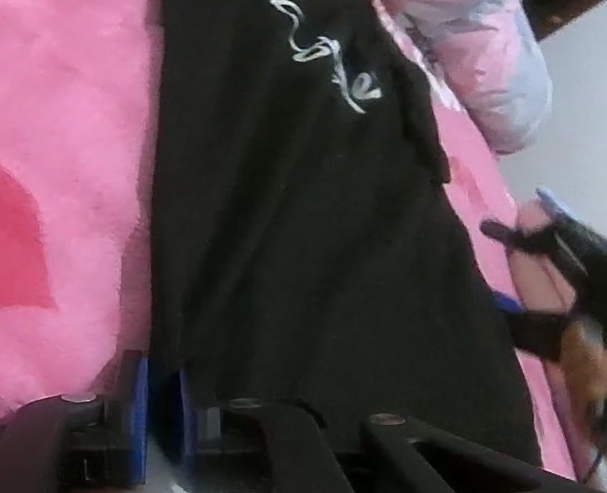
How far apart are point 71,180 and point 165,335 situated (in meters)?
0.051

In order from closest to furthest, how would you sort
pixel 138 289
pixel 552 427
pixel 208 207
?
1. pixel 138 289
2. pixel 208 207
3. pixel 552 427

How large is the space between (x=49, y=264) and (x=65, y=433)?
0.216 feet

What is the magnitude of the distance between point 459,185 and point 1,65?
2.125 feet

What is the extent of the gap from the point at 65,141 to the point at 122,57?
0.217 ft

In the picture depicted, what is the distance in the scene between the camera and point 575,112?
1979 mm

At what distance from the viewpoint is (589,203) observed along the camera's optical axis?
1.820 metres

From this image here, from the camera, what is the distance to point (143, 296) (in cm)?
17.1

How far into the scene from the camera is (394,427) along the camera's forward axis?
10.0cm

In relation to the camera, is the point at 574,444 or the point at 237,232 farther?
the point at 574,444

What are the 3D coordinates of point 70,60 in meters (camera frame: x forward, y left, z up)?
(0.195, 0.077, 0.063)

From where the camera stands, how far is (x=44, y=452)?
0.082 meters

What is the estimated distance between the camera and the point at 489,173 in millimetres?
1043

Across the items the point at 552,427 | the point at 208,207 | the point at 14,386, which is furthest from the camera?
the point at 552,427

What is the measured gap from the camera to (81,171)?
174 millimetres

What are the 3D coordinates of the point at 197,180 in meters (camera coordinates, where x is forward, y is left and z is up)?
(0.211, 0.036, 0.023)

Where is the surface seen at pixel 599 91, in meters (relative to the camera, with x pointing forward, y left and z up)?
(1.946, -1.037, 0.503)

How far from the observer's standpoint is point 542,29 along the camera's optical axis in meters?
2.228

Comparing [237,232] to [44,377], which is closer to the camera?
[44,377]

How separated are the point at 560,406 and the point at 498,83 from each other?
669 millimetres

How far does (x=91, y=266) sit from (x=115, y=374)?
0.101 feet

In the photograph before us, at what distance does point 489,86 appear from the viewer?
3.727ft
